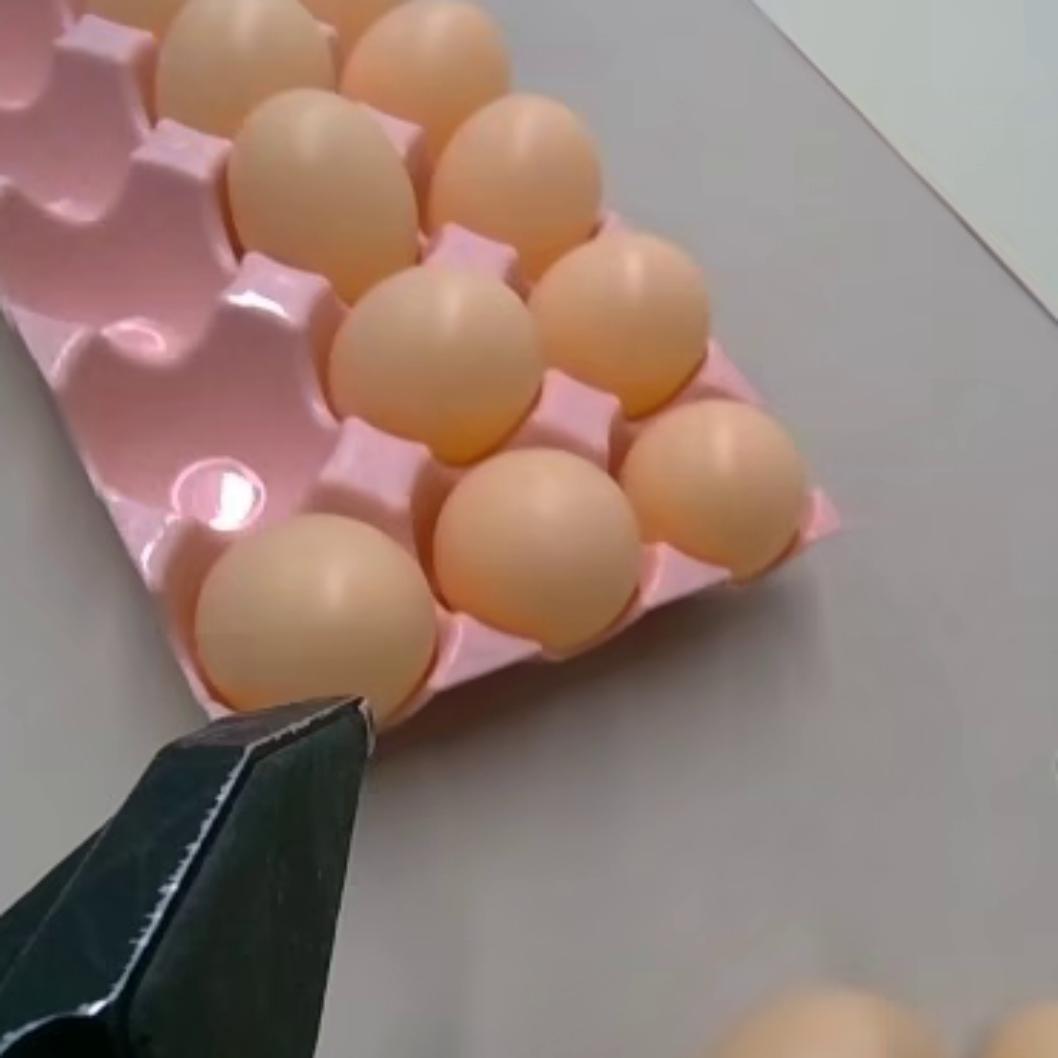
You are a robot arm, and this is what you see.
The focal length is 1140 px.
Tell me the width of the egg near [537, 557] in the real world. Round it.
4 centimeters

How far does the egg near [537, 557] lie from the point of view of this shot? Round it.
20 centimeters

